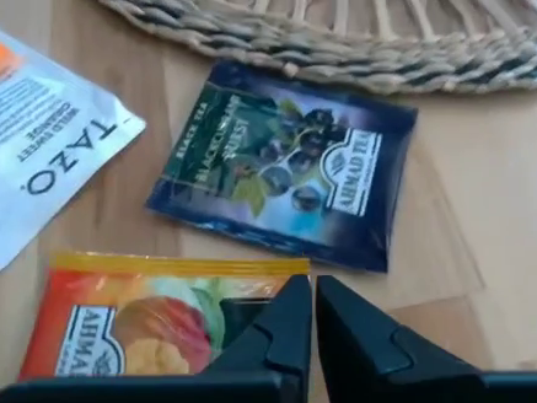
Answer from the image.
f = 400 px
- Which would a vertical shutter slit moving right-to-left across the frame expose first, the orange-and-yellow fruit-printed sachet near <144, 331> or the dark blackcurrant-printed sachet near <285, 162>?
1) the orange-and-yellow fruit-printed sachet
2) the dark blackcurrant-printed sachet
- 2
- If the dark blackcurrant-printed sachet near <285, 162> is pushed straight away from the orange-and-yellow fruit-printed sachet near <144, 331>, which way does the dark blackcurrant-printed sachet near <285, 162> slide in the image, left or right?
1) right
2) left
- 1
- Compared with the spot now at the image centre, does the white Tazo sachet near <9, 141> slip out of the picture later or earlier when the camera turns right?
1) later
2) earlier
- 2
